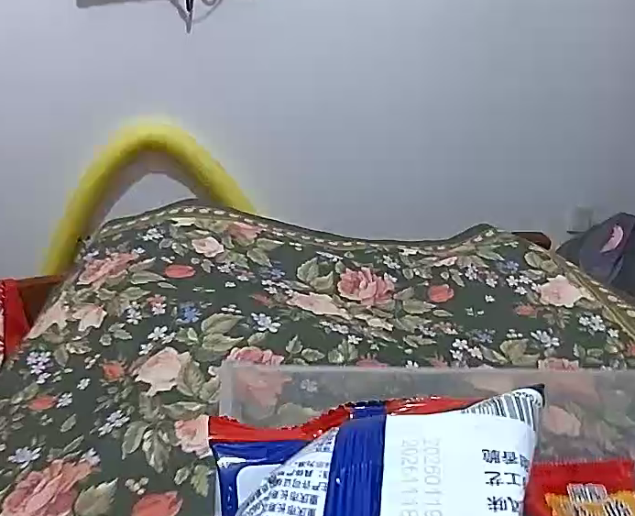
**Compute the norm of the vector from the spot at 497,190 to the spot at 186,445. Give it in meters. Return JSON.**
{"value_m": 1.40}

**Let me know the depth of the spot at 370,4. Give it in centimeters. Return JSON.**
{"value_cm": 127}

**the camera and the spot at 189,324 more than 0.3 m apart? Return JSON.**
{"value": true}

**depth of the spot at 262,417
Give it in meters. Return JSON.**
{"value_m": 0.27}

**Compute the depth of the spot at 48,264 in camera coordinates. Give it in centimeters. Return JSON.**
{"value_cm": 137}

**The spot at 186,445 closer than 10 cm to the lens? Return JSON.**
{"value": false}

